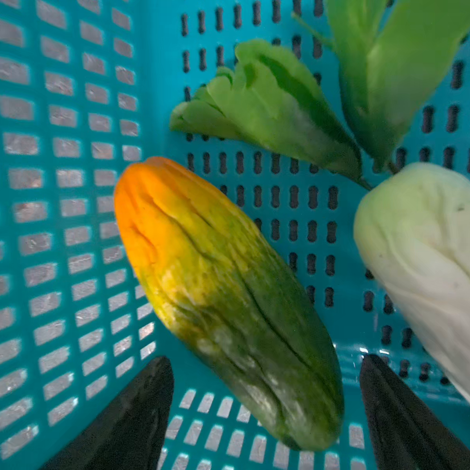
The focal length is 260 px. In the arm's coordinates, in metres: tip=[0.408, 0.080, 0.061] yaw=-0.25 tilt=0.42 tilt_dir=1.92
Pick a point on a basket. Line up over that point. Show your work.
Basket: pixel (41, 90)
Where the gripper would land: (262, 374)
Error right in the picture: about -0.075 m
Error up in the picture: about 0.093 m
Picture right, in the arm's axes = (cos(yaw), sin(yaw)) = (cos(-0.25), sin(-0.25)) = (0.969, -0.247)
Picture up, in the arm's axes = (-sin(yaw), cos(yaw)) = (0.247, 0.969)
Move = error right * picture right + error up * picture up = -0.075 * (0.969, -0.247) + 0.093 * (0.247, 0.969) = (-0.050, 0.109) m
Target = tip + move = (0.408, 0.080) + (-0.050, 0.109) = (0.358, 0.189) m
Length of the move = sqrt((-0.050)^2 + 0.109^2) = 0.120 m
Lined up to begin with (within 0.02 m)? 0.120 >= 0.02, so no
